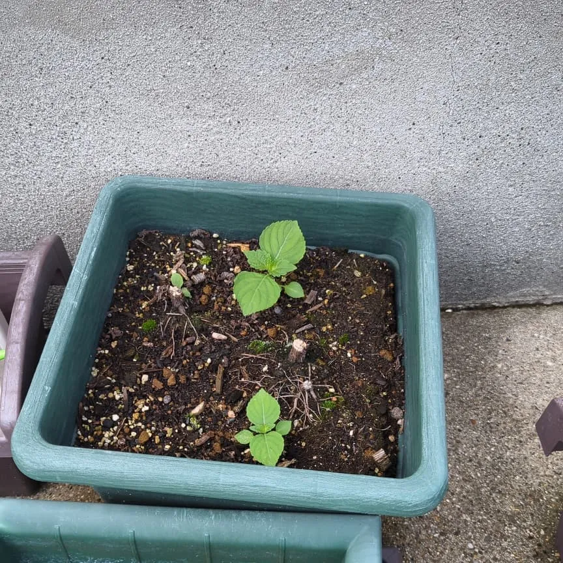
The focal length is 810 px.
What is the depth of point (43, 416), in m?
0.704
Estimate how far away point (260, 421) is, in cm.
73.2
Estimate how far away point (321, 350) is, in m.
0.811
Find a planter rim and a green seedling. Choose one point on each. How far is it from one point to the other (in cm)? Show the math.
Planter rim: at (227, 472), depth ≈ 66.5 cm
Green seedling: at (274, 265), depth ≈ 80.2 cm
Difference in the image plane ≈ 17.7 cm
Depth difference = 80.2 - 66.5 = 13.7 cm
Distance = √(difference in the image plane² + depth difference²) = √(17.7² + 13.7²) = 22.4 cm
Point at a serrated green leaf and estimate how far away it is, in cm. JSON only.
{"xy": [255, 291], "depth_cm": 77.2}
